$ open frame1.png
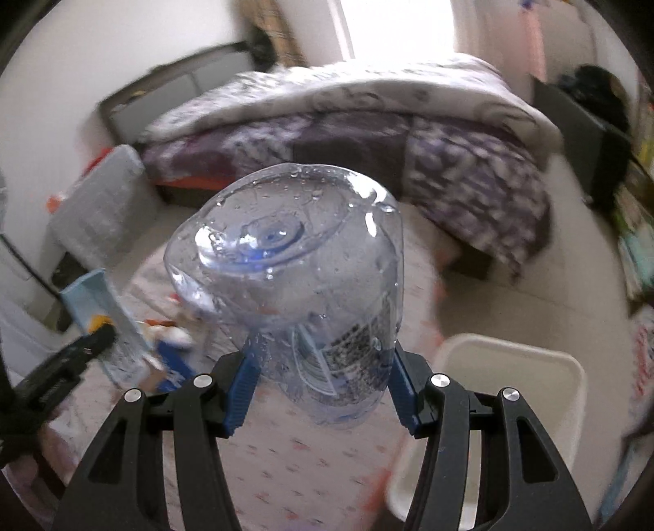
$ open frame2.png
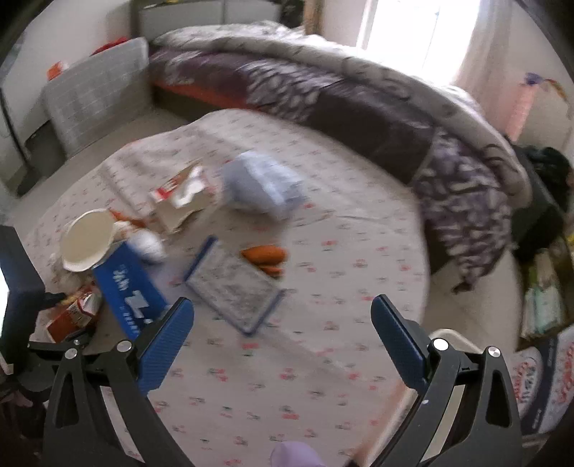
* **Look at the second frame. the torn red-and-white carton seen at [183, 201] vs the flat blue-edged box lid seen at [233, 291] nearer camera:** the flat blue-edged box lid
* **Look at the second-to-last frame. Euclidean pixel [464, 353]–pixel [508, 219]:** 9.9 inches
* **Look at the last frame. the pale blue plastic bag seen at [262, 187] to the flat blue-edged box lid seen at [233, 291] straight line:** 4.2 inches
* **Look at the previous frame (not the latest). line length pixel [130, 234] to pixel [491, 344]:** 63.1 inches
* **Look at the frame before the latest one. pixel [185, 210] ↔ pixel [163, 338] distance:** 43.6 inches
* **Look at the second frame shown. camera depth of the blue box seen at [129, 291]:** 6.7 inches
